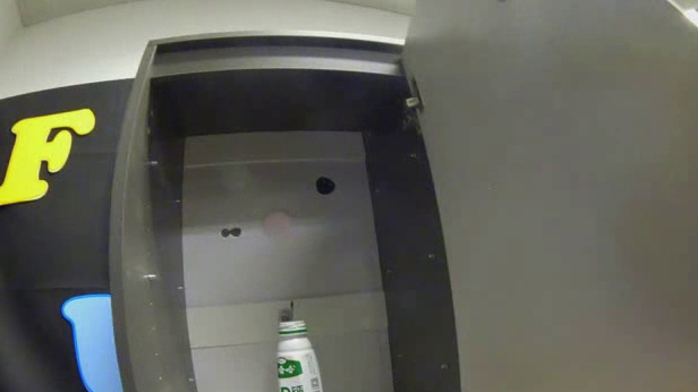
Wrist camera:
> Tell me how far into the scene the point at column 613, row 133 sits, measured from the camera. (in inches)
Around 8.1 inches.
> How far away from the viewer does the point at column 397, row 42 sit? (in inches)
Around 20.6 inches.
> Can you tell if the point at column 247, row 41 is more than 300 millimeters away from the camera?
Yes.
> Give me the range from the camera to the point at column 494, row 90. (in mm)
Around 330 millimeters.
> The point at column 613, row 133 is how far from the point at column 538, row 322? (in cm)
Around 18.6 centimeters.
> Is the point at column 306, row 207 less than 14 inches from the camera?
No.
